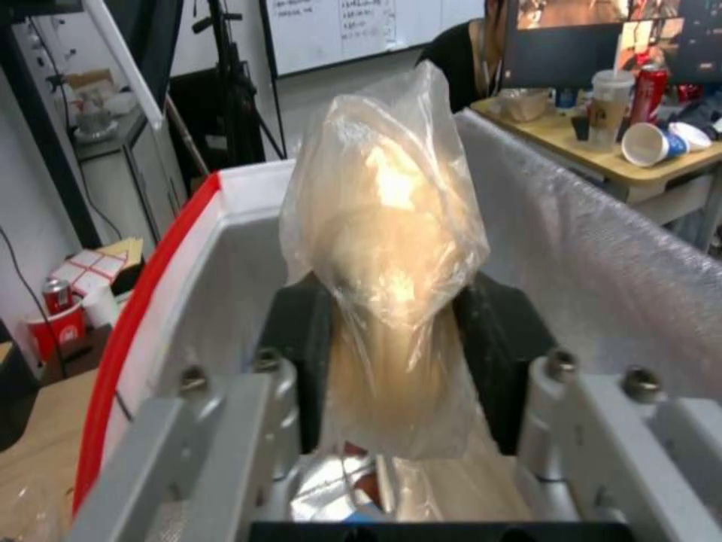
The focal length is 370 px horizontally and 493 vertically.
<question>distance camera the point at (513, 126)
Use meters. Format: JSON</question>
<answer>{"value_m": 1.18}</answer>
<question>Given the point at (192, 235) and the point at (33, 499), return the one closer to the camera. Format: JSON</question>
<answer>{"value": "point at (192, 235)"}</answer>
<question>How far away does the point at (65, 258) sit from the point where this was shot? Use meters. Format: JSON</question>
<answer>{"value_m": 1.06}</answer>
<question>which one is more distant the point at (468, 80) or the point at (242, 30)
Format: JSON</question>
<answer>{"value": "point at (242, 30)"}</answer>
<question>How far into the scene is the point at (491, 91), counting from the camera? Use meters. Format: JSON</question>
<answer>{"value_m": 1.42}</answer>
